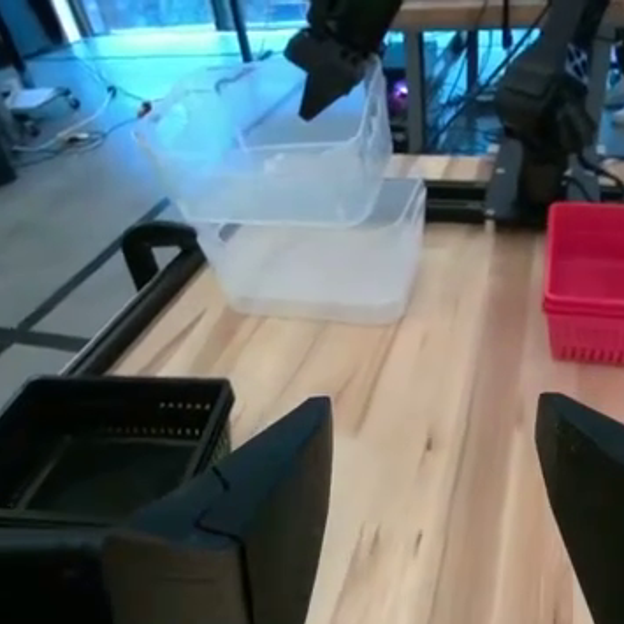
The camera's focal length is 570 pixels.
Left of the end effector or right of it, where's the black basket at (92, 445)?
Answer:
Left
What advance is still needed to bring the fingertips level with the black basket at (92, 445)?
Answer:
270 millimetres
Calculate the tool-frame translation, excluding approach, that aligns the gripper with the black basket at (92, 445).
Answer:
228 millimetres left, 176 millimetres down
